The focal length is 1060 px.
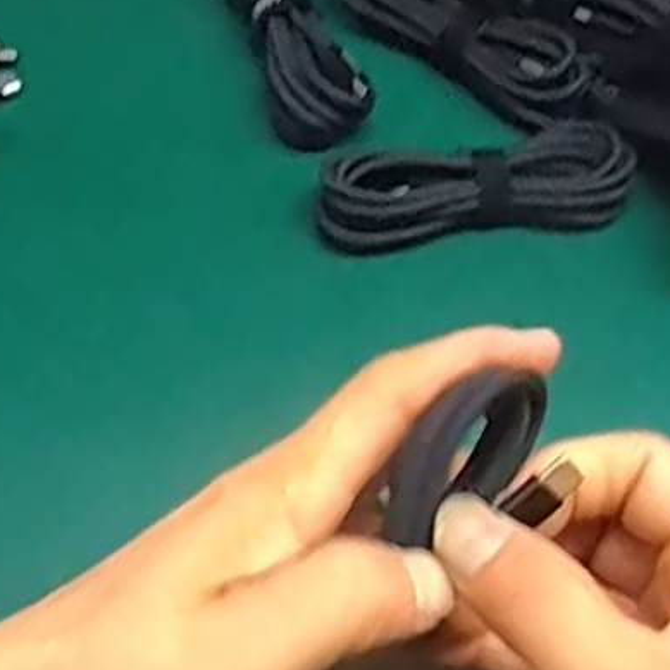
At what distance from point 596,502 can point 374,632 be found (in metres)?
0.065

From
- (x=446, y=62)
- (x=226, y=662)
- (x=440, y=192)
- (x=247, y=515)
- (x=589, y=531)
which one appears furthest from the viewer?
(x=446, y=62)

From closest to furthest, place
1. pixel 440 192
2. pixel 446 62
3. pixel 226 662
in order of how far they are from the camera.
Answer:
1. pixel 226 662
2. pixel 440 192
3. pixel 446 62

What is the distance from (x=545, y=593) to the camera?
7.88 inches

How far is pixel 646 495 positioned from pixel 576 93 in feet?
0.717

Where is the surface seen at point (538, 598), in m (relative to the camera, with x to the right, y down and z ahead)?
(0.039, 0.051, 0.200)

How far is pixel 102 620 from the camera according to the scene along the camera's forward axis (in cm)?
20.1

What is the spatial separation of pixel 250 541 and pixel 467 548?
0.044 meters

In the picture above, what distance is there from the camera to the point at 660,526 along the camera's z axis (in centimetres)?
22.4

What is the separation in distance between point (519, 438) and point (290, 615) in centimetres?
7.1

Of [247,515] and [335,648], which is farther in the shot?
[247,515]

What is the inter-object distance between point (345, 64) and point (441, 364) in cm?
19.1

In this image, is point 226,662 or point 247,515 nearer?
point 226,662

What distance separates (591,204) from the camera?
0.380m

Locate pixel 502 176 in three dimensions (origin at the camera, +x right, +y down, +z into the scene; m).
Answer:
(0.058, -0.055, 0.377)

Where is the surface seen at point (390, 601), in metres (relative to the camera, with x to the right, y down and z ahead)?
(0.010, 0.050, 0.197)

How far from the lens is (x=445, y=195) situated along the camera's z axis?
0.372 meters

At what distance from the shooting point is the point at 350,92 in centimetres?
39.0

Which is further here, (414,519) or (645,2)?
(645,2)

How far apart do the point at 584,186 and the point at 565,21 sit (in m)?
0.074

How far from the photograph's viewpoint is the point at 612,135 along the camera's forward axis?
39.1cm

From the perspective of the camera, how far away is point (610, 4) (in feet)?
1.301

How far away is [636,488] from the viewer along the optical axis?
22.9 centimetres
